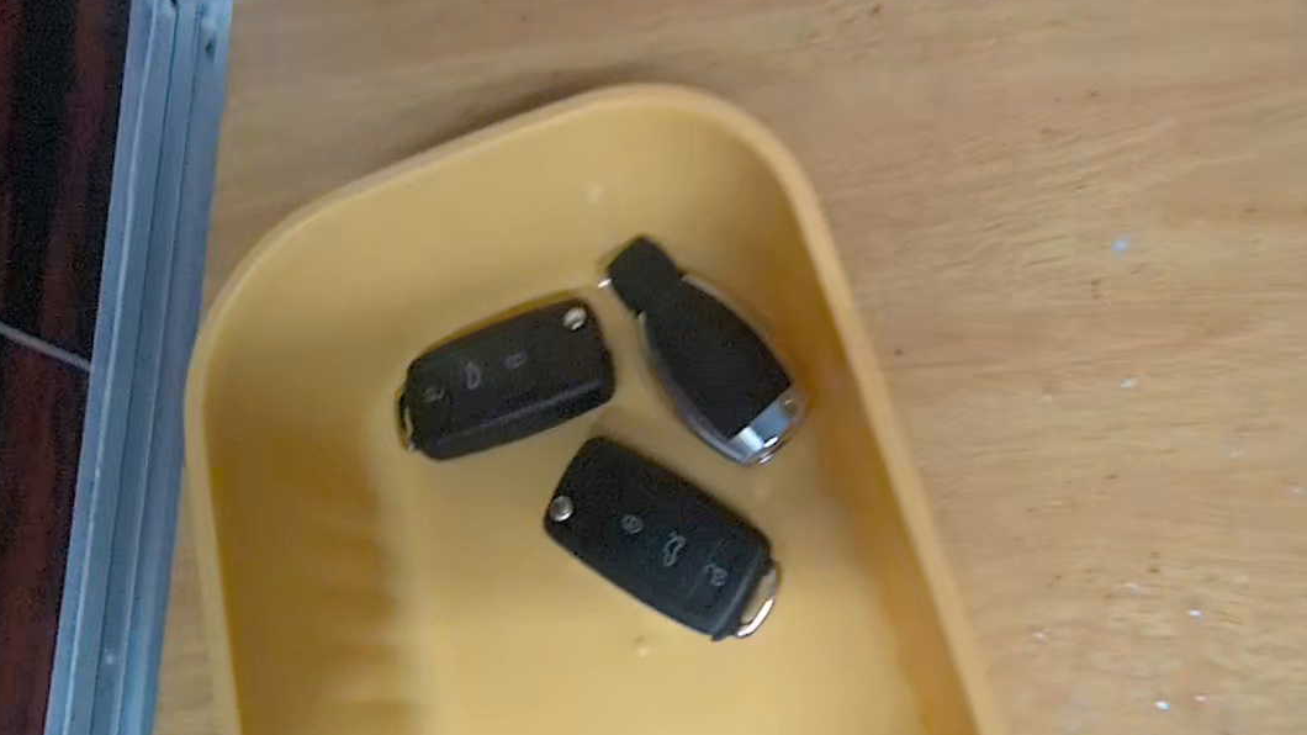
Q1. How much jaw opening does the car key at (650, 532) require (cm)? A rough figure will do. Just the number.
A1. 3

